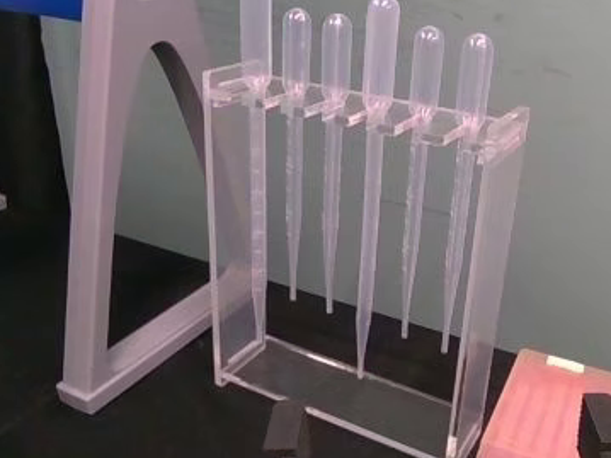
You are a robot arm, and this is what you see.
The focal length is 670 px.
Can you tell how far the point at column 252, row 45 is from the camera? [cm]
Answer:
33.2 centimeters.
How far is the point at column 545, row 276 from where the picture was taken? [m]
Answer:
0.732 meters.
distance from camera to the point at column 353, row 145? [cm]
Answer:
78.0 centimeters.
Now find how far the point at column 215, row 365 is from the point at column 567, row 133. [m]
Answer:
0.437 meters.
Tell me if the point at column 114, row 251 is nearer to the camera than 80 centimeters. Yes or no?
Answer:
Yes.
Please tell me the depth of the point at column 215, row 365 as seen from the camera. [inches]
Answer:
16.2 inches.
